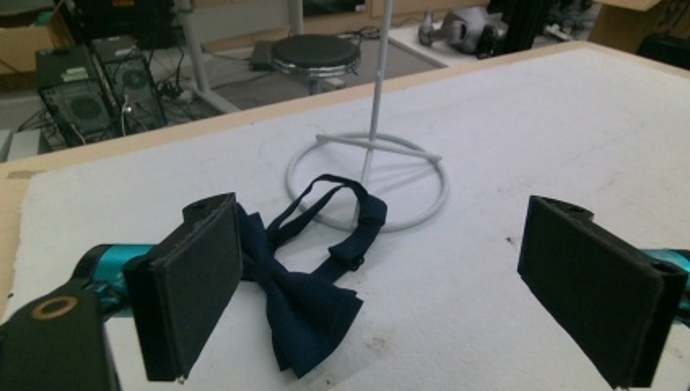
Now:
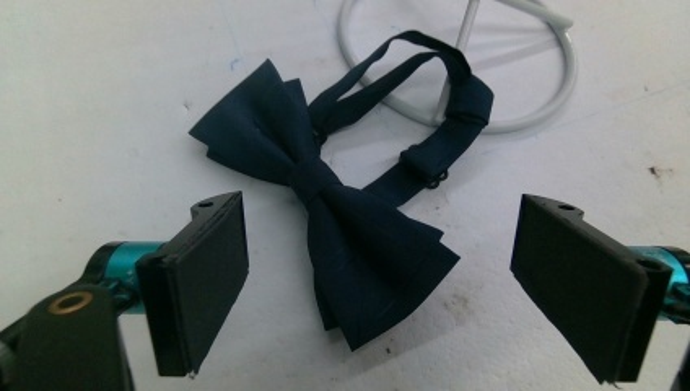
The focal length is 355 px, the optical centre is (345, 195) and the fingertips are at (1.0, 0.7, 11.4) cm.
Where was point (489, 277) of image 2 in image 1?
[399, 324]
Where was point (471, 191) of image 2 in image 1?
[382, 269]
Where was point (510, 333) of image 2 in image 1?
[417, 359]
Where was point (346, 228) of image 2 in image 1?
[291, 297]
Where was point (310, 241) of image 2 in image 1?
[268, 313]
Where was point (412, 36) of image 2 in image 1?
[327, 177]
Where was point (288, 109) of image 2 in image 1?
[251, 231]
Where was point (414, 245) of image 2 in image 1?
[335, 300]
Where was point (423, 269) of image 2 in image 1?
[342, 314]
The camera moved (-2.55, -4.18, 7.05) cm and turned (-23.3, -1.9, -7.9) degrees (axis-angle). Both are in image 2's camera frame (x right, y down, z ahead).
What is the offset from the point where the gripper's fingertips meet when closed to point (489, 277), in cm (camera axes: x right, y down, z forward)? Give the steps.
Same point in image 1: (399, 324)
Lens distortion: small
Corrected for the turn = (399, 324) rotated by (23.3, 1.9, 7.9) degrees = (400, 182)
Parallax in y = 182 - 277 = -95 px
Pixels from centre = 182 - 195 = -13 px
Depth = (focal length * move down - pixels from centre * move ahead) / parallax = (355 * (-4.18) - (-13) * 7.05) / (-95) = (-1483.9 - (-91.65)) / (-95) = -1392.25 / (-95) = 14.7 cm
Right of the camera = (x - centre x) * depth / focal length = (489 - 345) * 14.7 / 355 = 6.0 cm
Down from the camera = (y - centre y) * depth / focal length = (277 - 195) * 14.7 / 355 = 3.4 cm
From the fingertips = (right, down, depth) - fingertips = (6.0, 3.4, 14.7) - (1.0, 0.7, 11.4) = (5.0, 2.7, 3.3) cm
Between the fingers? no
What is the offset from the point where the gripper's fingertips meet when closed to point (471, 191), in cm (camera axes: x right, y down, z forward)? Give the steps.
Same point in image 1: (382, 269)
Lens distortion: small
Corrected for the turn = (382, 269) rotated by (23.3, 1.9, 7.9) degrees = (393, 128)
Parallax in x = 393 - 471 = -78 px
Pixels from centre = 393 - 345 = 48 px
Depth = (focal length * move right - pixels from centre * move ahead) / parallax = (355 * (-2.55) - 48 * 7.05) / (-78) = (-905.25 - 338.4) / (-78) = -1243.65 / (-78) = 15.9 cm
Right of the camera = (x - centre x) * depth / focal length = (471 - 345) * 15.9 / 355 = 5.6 cm
Down from the camera = (y - centre y) * depth / focal length = (191 - 195) * 15.9 / 355 = -0.2 cm
From the fingertips = (right, down, depth) - fingertips = (5.6, -0.2, 15.9) - (1.0, 0.7, 11.4) = (4.6, -0.9, 4.5) cm
Between the fingers? no
